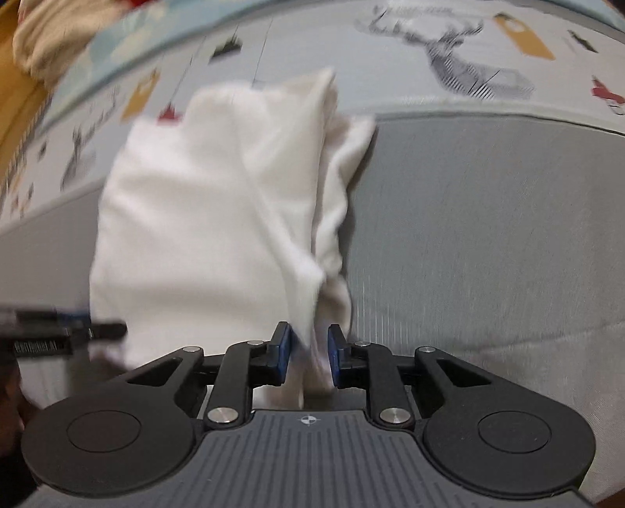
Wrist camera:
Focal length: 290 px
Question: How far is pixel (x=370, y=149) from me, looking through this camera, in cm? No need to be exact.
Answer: Maybe 23 centimeters.

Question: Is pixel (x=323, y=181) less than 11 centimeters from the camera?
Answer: No

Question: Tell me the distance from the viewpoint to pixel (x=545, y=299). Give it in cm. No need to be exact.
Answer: I'd say 16 centimeters.

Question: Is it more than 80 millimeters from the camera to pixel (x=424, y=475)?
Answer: No

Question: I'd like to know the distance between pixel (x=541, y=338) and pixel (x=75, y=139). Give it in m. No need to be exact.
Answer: That's roughly 0.78 meters.

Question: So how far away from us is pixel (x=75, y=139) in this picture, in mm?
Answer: Roughly 429 millimeters from the viewpoint.

